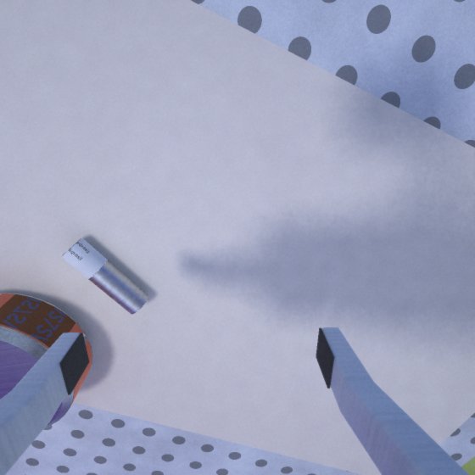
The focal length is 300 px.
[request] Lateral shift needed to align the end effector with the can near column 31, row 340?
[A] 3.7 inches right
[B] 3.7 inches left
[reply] [B]
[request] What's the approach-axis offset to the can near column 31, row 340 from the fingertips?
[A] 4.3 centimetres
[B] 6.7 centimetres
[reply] [A]
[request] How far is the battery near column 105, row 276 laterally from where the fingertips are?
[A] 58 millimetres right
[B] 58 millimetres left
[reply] [B]
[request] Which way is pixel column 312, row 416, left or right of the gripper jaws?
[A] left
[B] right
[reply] [B]
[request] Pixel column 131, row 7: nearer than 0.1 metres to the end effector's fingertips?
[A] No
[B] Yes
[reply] [A]
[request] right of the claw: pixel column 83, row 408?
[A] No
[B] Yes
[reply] [A]
